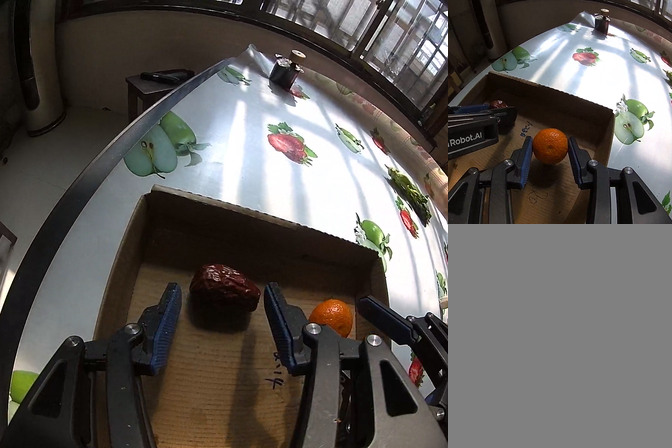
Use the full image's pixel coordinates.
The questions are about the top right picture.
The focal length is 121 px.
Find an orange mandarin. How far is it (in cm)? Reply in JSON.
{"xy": [550, 146], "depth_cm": 11.2}
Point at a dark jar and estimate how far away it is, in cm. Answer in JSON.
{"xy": [601, 21], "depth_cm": 33.4}
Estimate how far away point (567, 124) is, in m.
0.158
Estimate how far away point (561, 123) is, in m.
0.159
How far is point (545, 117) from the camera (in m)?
0.165
